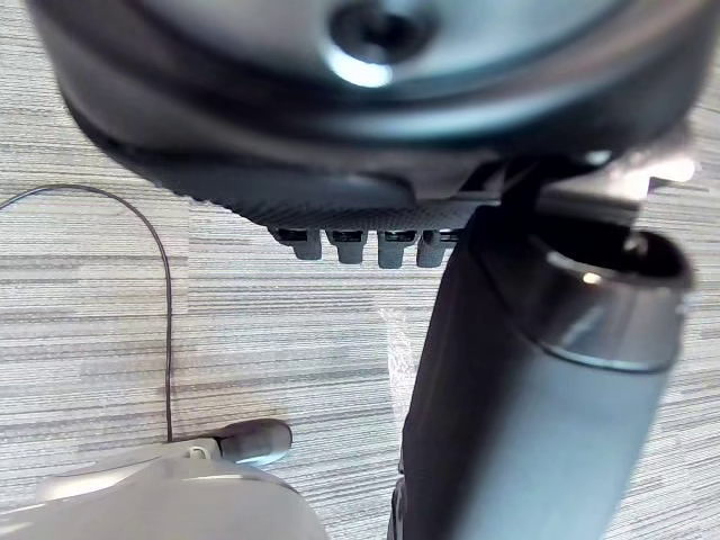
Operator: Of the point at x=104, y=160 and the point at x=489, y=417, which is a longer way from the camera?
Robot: The point at x=104, y=160.
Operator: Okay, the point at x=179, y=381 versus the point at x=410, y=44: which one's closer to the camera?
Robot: The point at x=410, y=44.
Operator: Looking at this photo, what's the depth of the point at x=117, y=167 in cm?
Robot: 53.3 centimetres.
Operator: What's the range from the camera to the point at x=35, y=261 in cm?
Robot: 48.1 centimetres.
